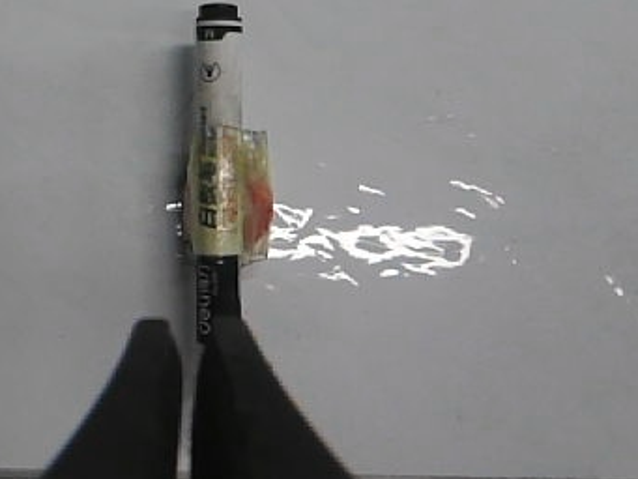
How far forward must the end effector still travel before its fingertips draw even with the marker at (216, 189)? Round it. I'd say 16 centimeters.
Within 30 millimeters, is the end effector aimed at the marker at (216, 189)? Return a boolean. False
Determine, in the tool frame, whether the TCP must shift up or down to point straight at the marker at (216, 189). Go down.
